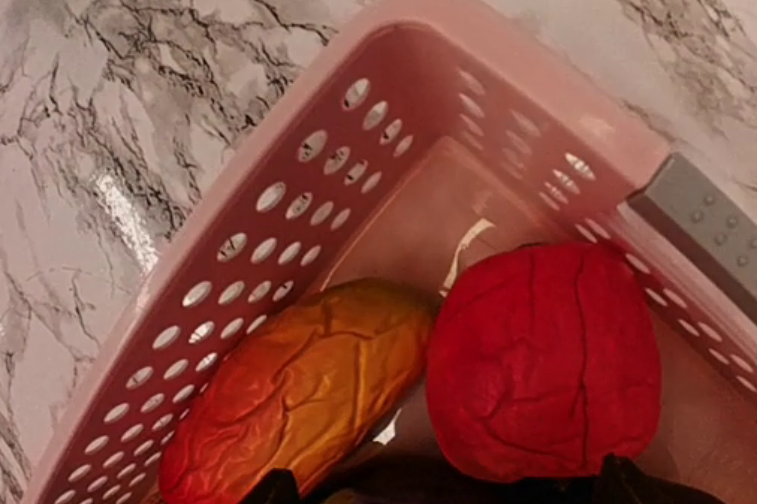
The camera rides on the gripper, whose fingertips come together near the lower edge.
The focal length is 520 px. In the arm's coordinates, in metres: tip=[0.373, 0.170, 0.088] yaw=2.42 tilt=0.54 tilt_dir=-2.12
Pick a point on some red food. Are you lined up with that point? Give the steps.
Red food: at (543, 380)
Spot straight below the gripper: (452, 452)
Error right in the image ≈ 0.021 m
Error up in the image ≈ 0.020 m
Image right, in the arm's axes = (cos(yaw), sin(yaw)) = (cos(2.42), sin(2.42)) = (-0.751, 0.661)
Image up, in the arm's axes = (-sin(yaw), cos(yaw)) = (-0.661, -0.751)
Move = error right · image right + error up · image up = 0.021 · (-0.751, 0.661) + 0.020 · (-0.661, -0.751) = (-0.029, -0.001) m
Goal = tip + move = (0.373, 0.170) + (-0.029, -0.001) = (0.344, 0.169) m
Distance to move = √((-0.029)² + (-0.001)²) = 0.029 m
Lined up (within 0.02 m)? 0.029 ≥ 0.02, so no
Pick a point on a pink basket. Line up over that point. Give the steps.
Pink basket: at (437, 144)
Spot straight below the gripper: (452, 452)
Error right in the image ≈ -0.007 m
Error up in the image ≈ 0.088 m
Image right, in the arm's axes = (cos(yaw), sin(yaw)) = (cos(2.42), sin(2.42)) = (-0.751, 0.661)
Image up, in the arm's axes = (-sin(yaw), cos(yaw)) = (-0.661, -0.751)
Move = error right · image right + error up · image up = -0.007 · (-0.751, 0.661) + 0.088 · (-0.661, -0.751) = (-0.053, -0.071) m
Goal = tip + move = (0.373, 0.170) + (-0.053, -0.071) = (0.320, 0.099) m
Distance to move = √((-0.053)² + (-0.071)²) = 0.089 m
Lined up to begin with (within 0.02 m)? 0.089 ≥ 0.02, so no
